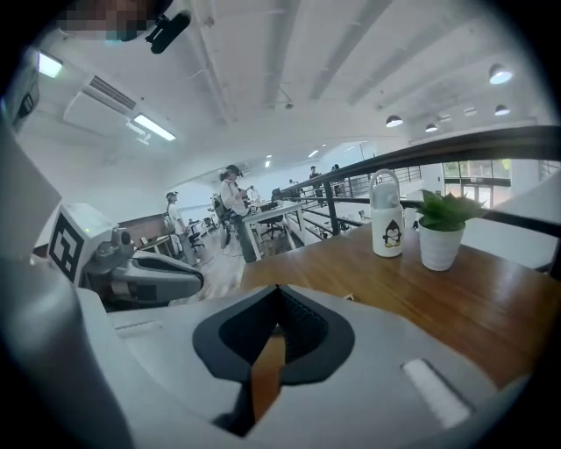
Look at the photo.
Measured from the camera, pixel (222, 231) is 6.2ft away.
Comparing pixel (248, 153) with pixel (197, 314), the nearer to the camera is pixel (197, 314).
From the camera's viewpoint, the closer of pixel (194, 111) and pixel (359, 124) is pixel (194, 111).
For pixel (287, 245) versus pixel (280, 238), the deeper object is pixel (280, 238).
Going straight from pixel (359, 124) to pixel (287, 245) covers 15.8ft.
